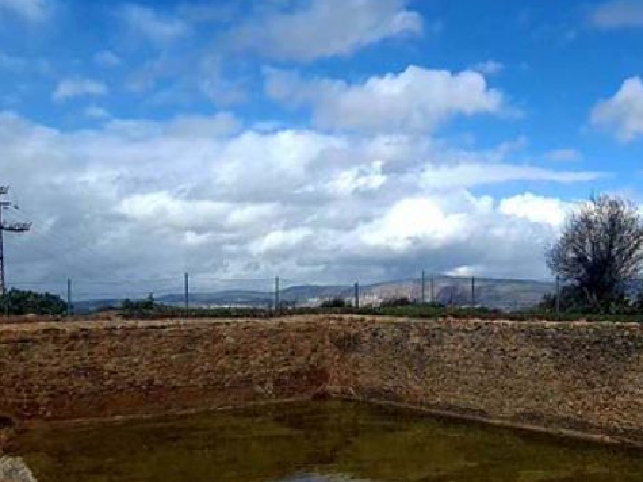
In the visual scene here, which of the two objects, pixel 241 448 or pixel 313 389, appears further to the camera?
pixel 313 389

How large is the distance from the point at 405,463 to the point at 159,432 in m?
6.25

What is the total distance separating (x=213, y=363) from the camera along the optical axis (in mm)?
20412

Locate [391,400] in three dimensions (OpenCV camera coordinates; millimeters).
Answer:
(1963, 4329, 19819)

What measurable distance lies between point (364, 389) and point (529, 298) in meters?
10.4

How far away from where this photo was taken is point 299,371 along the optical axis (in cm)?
2125

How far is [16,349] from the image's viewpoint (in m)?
18.6

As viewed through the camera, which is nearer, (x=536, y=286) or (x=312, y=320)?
(x=312, y=320)

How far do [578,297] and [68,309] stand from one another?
19866 mm

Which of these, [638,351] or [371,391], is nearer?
[638,351]

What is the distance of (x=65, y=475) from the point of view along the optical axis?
531 inches

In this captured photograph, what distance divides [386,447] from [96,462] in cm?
533

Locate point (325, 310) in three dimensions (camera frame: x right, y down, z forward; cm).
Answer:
(27, 234, 2469)

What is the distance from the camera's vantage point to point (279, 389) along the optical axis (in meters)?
21.0

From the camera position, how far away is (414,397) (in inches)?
754

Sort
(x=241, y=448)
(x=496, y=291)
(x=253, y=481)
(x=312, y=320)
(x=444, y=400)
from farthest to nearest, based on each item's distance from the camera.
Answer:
(x=496, y=291) > (x=312, y=320) > (x=444, y=400) > (x=241, y=448) > (x=253, y=481)

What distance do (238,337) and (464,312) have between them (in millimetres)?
6911

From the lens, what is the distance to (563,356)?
15.8 metres

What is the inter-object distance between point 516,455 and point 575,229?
20440 millimetres

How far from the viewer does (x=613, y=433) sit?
1454cm

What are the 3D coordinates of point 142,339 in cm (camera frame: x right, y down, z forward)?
(-428, 252, 1983)

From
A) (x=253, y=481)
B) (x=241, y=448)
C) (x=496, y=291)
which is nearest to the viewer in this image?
(x=253, y=481)

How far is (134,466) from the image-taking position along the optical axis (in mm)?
13964
